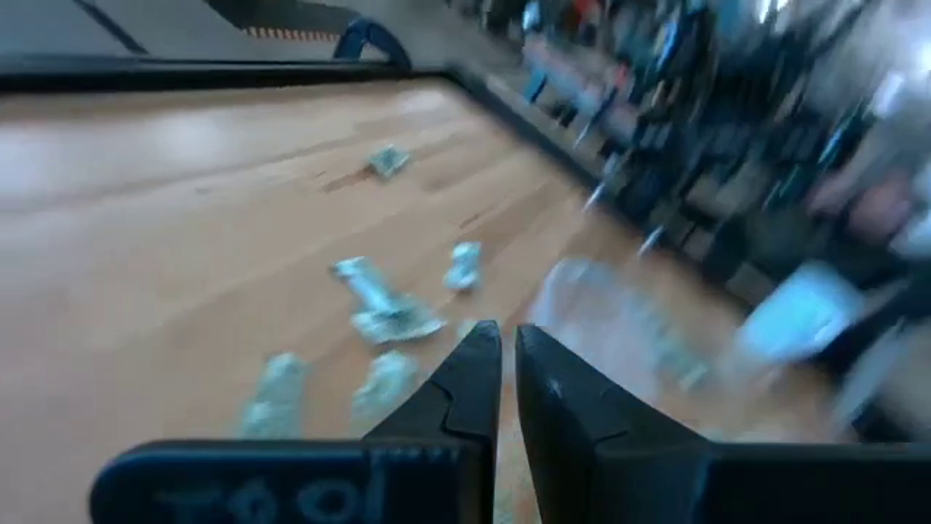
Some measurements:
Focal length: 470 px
Please estimate how far the sachets seen at (x=377, y=299) lies ahead of the gripper tips along its pointing axis. [metres]
Answer:
0.195
From the wrist camera view, is the sachets seen at (x=377, y=299) on the gripper's left side? True or false?
Answer:
True.
